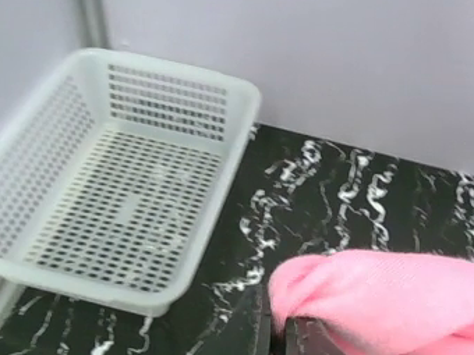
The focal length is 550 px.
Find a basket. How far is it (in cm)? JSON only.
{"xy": [94, 201], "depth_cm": 68.1}
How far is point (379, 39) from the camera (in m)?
0.660
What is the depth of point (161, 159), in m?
0.737
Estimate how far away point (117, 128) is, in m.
0.761
